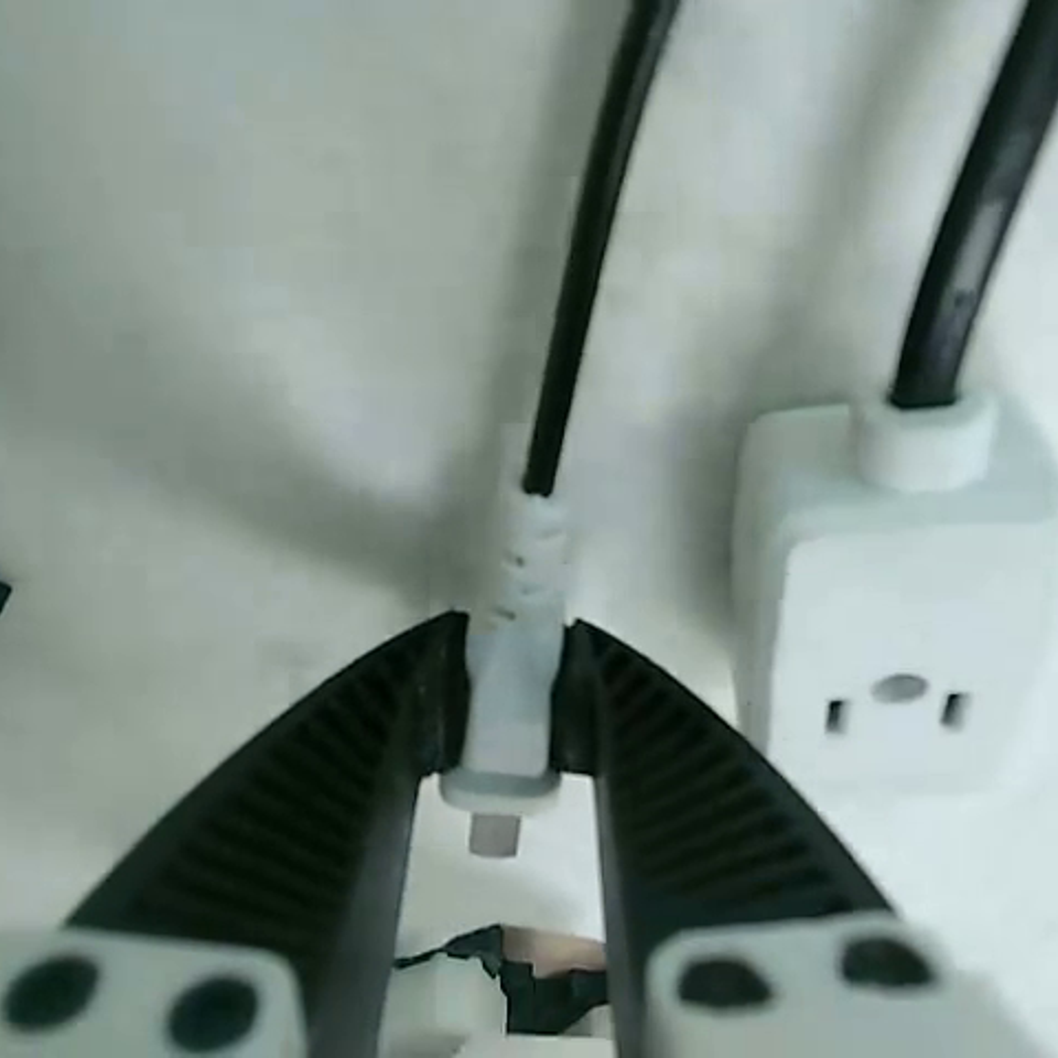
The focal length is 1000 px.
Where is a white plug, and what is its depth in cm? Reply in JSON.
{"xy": [900, 534], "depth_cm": 9.4}
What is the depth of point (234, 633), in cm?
14.2
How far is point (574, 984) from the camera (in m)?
0.231
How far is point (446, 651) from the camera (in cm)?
12.2
